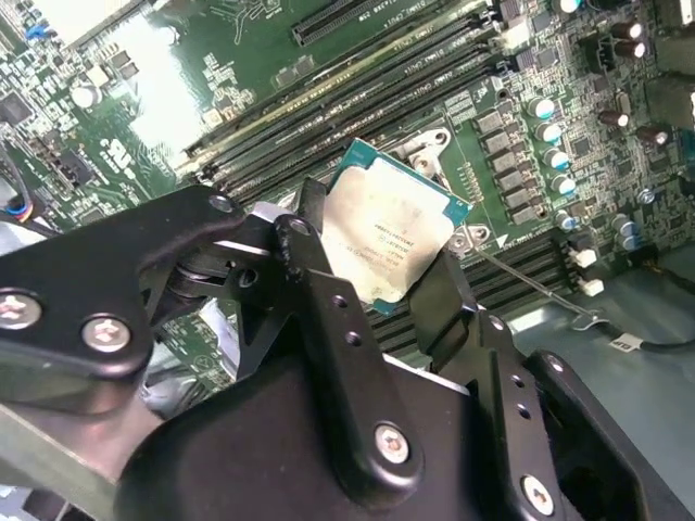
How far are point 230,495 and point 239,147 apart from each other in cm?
16.9

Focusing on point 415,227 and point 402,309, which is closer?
point 415,227

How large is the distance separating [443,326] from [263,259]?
2.32 inches

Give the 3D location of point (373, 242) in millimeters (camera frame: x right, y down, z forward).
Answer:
(9, -5, 144)

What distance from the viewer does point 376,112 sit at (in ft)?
0.64

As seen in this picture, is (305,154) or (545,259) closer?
(305,154)

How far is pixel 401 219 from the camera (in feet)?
0.46

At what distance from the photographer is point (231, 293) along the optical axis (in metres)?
0.10

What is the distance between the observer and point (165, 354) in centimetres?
27.8

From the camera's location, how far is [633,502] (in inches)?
3.20

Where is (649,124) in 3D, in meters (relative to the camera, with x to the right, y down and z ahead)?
(0.143, -0.063, 0.199)

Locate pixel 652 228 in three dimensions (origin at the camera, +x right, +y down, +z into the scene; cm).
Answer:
(16.5, -1.6, 22.9)

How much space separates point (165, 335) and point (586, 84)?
255 mm

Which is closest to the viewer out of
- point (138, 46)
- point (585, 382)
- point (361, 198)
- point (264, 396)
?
point (264, 396)

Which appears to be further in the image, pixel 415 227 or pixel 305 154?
pixel 305 154

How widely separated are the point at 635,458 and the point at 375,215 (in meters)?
0.09

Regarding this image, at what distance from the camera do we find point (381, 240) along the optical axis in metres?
0.14

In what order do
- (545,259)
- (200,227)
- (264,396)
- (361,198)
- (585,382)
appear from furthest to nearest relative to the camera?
(545,259) > (585,382) > (361,198) > (200,227) > (264,396)

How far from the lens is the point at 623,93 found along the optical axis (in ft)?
0.63

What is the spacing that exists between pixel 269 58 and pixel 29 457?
0.17m

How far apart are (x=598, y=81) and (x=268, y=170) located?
155 mm

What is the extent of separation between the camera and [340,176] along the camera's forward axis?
0.436 feet

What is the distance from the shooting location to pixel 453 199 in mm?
139
